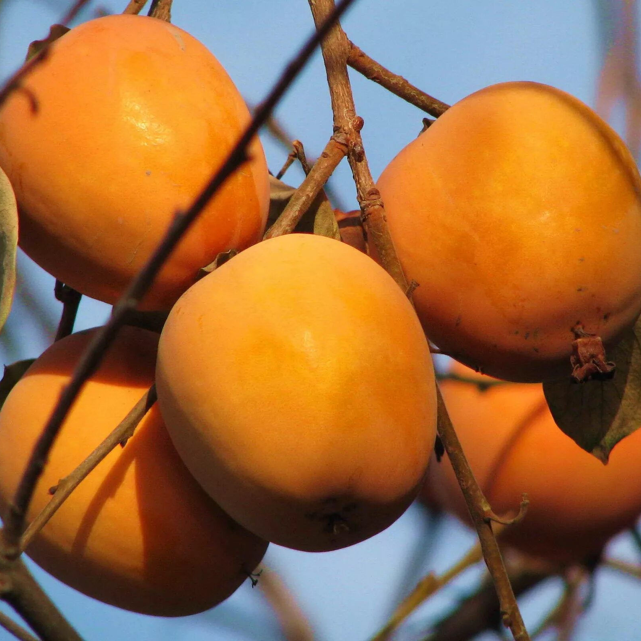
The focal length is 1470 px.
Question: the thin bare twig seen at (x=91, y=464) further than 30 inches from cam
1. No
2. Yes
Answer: 1.

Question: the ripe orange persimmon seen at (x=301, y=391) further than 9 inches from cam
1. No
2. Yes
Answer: 2.

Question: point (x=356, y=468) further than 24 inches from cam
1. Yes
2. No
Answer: 2.

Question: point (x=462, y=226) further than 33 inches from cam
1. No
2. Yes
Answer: 1.

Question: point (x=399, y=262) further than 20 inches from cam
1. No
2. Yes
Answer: 1.

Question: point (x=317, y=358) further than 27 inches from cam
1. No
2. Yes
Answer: 1.

